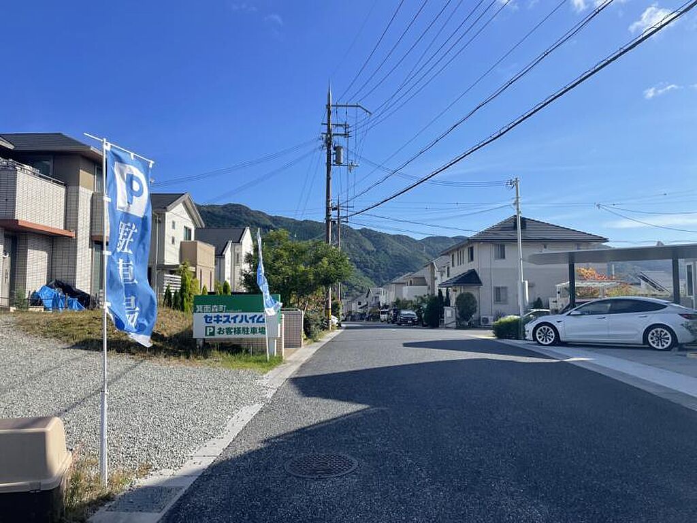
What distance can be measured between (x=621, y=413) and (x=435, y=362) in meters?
5.14

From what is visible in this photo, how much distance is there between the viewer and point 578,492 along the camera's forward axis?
431cm

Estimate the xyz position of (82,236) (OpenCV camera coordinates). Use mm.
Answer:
(-9574, -893, 19359)

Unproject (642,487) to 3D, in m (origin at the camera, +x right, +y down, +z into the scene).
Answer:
(2.41, 1.85, 4.41)

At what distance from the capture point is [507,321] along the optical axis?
2169 cm

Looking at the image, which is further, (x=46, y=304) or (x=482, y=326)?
(x=482, y=326)

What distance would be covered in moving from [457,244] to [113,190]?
39.9 m

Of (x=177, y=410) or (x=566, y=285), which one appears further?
(x=566, y=285)

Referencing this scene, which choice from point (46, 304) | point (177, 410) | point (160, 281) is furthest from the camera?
point (160, 281)

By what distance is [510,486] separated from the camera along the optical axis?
14.5ft

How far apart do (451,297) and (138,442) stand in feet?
128

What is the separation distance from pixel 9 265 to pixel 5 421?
1583 cm

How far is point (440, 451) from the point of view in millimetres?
5359

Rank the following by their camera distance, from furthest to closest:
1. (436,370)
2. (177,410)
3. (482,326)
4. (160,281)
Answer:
(482,326) > (160,281) > (436,370) > (177,410)

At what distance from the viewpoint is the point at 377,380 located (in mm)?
9570

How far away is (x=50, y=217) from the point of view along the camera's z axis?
18172mm

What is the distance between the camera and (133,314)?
4961mm

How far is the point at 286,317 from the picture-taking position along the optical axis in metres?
17.3

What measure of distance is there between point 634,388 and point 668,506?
5276mm

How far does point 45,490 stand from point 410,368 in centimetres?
819

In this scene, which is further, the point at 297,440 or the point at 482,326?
the point at 482,326

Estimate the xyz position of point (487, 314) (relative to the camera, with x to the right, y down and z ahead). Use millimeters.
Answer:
(9793, 3778, 38094)

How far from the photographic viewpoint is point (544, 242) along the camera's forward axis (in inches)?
1473
